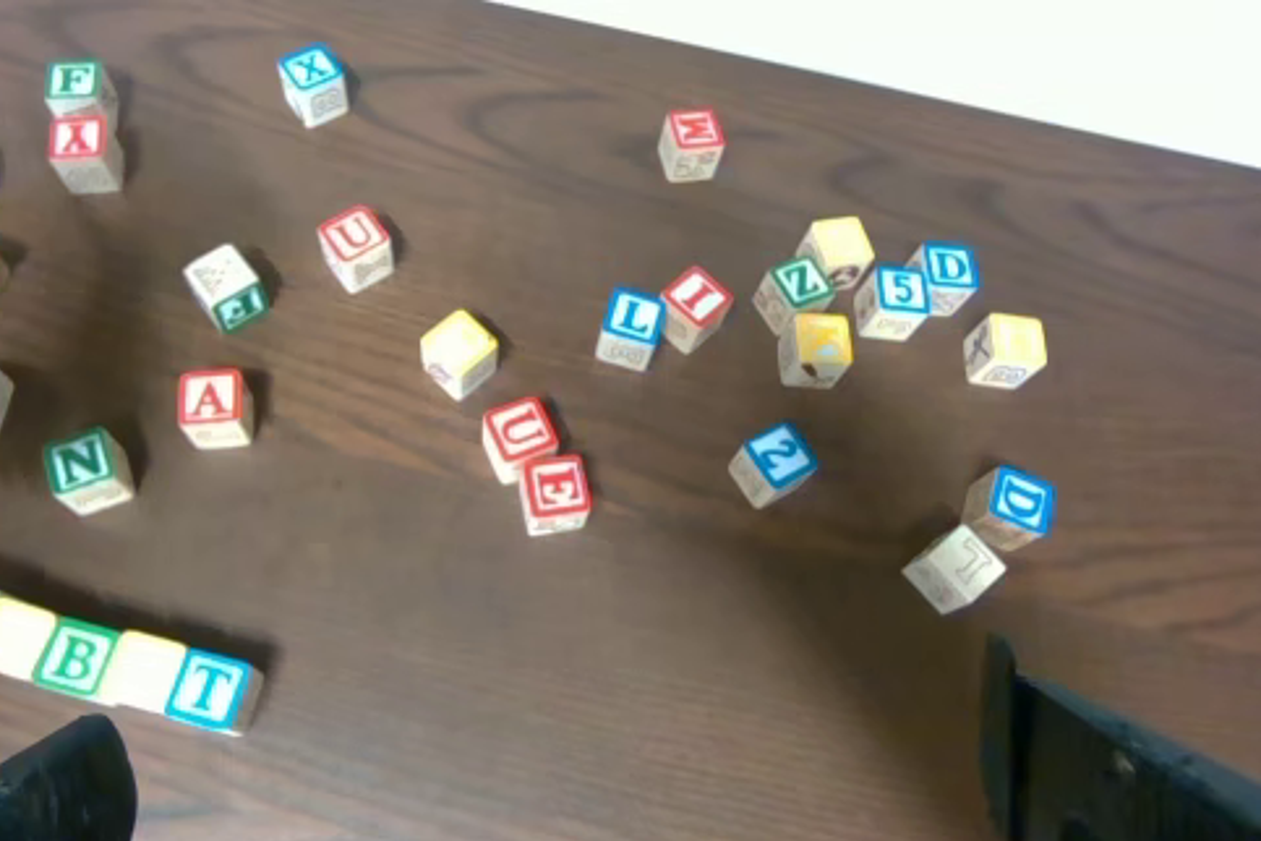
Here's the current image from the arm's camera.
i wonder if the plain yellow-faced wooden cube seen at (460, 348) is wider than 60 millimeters Nope.
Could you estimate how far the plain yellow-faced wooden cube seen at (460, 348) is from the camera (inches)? 17.5 inches.
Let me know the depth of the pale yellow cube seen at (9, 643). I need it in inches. 14.7 inches.
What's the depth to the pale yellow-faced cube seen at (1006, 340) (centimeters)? 47.5 centimeters.
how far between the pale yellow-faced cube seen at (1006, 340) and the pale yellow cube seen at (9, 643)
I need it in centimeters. 53.0 centimeters.
